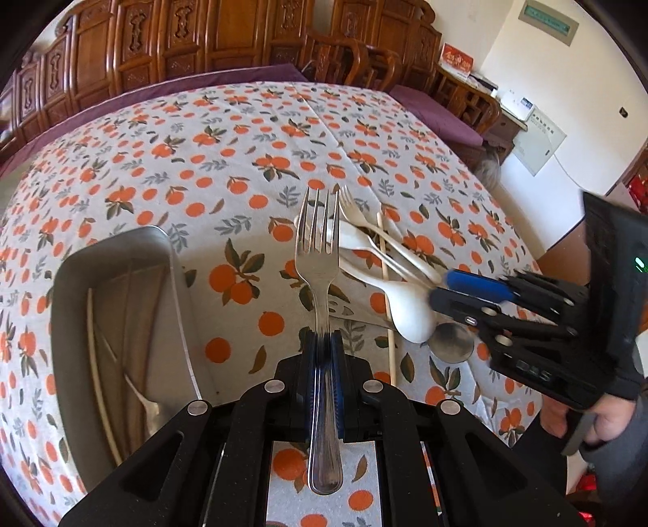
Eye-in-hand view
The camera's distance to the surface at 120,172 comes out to 24 cm.
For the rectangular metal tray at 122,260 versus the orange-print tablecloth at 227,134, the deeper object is the orange-print tablecloth.
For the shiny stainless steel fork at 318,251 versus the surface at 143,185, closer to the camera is the shiny stainless steel fork at 318,251.
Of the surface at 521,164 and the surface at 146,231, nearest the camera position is the surface at 146,231.
